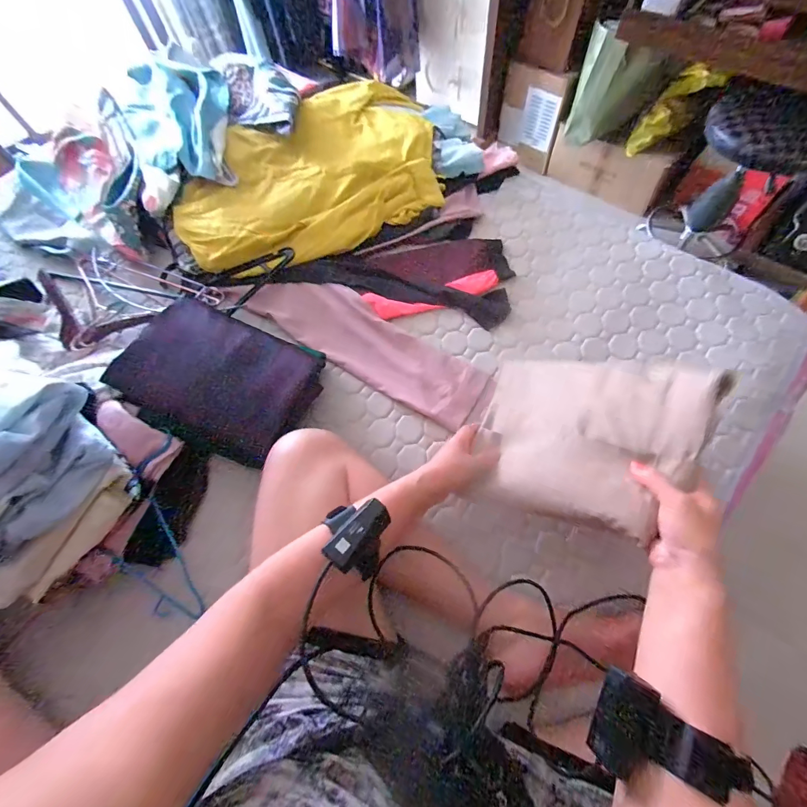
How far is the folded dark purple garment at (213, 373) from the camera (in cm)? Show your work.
Endpoints: (142, 330), (301, 423)
Real size ≈ 30.7 cm
Apparent size = √((301 - 142)² + (423 - 330)²) = 184 px
Focal length ≈ 380 px
Distance from the camera = focal length · real size / apparent size = 380 · 30.7 / 184 = 63.4 cm
